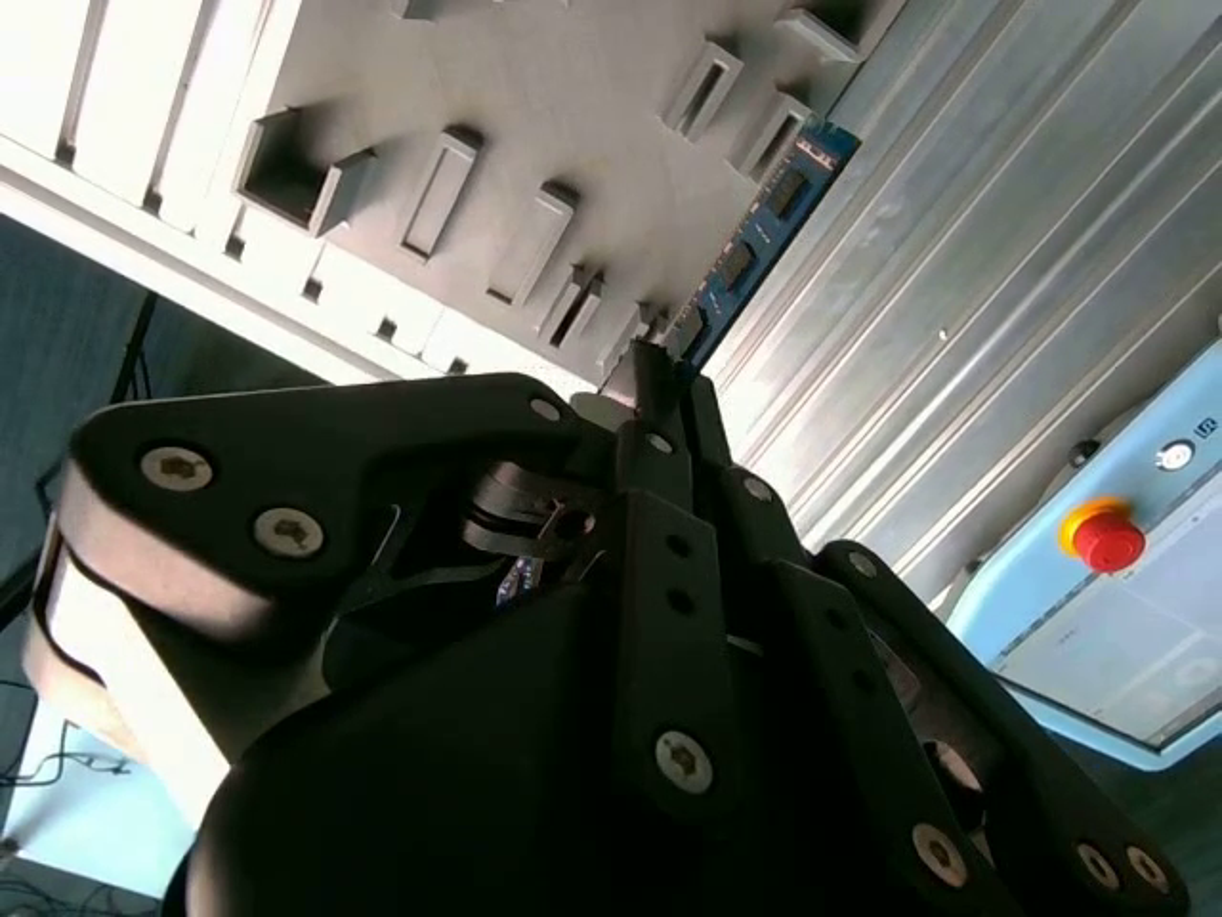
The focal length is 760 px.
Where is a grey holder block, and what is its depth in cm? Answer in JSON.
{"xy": [715, 71], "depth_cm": 29.5}
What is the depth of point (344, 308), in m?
0.372
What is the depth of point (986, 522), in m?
0.426
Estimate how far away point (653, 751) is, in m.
0.066
